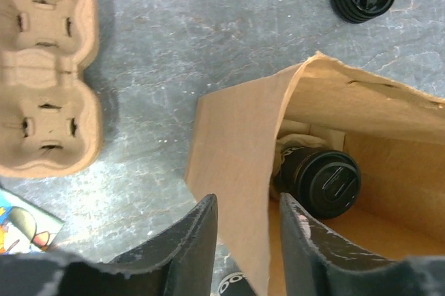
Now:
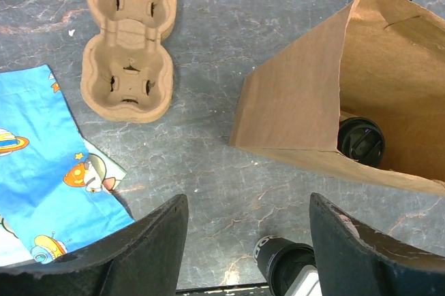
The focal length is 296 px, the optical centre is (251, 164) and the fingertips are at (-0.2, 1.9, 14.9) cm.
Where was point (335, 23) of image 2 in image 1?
[275, 87]
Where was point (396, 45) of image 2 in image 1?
[367, 96]
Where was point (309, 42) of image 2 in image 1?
[250, 98]
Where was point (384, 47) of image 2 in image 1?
[351, 96]
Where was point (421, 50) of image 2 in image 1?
[399, 102]
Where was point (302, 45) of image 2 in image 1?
[244, 97]
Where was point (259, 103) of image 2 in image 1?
[208, 144]
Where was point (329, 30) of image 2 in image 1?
[269, 94]
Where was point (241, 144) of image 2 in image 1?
[192, 189]
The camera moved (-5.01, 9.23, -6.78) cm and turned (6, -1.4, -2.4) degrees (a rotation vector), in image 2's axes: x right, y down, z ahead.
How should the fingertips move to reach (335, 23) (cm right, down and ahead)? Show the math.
Same point in image 1: (275, 87)
Lens distortion: small
Without the rotation = (275, 87) rotated by (-6, 1.4, 2.4) degrees = (284, 120)
Shift in y = 120 − 23 = 97 px
Pixels from centre = 120 − 164 = -44 px
Depth = (focal length × move down − pixels from centre × move ahead) / shift = (296 × 9.23 − (-44) × (-6.78)) / 97 = (2732.08 − 298.32) / 97 = 2433.76 / 97 = 25.1 cm
Right of the camera ≈ 7.2 cm
Down from the camera ≈ -12.1 cm
From the fingertips = (right, down, depth) − fingertips = (7.2, -12.1, 25.1) − (-0.2, 1.9, 14.9) = (7.4, -14.0, 10.2) cm
Between the fingers? no
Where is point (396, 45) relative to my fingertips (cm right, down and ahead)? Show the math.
Same point in image 1: (367, 96)
Lens distortion: small
Without the rotation = (367, 96) rotated by (-6, 1.4, 2.4) degrees = (375, 132)
Shift in y = 132 − 45 = 87 px
Pixels from centre = 132 − 164 = -32 px
Depth = (focal length × move down − pixels from centre × move ahead) / shift = (296 × 9.23 − (-32) × (-6.78)) / 87 = (2732.08 − 216.96) / 87 = 2515.12 / 87 = 28.9 cm
Right of the camera ≈ 14.4 cm
Down from the camera ≈ -11.7 cm
From the fingertips = (right, down, depth) − fingertips = (14.4, -11.7, 28.9) − (-0.2, 1.9, 14.9) = (14.6, -13.6, 14.0) cm
Between the fingers? no
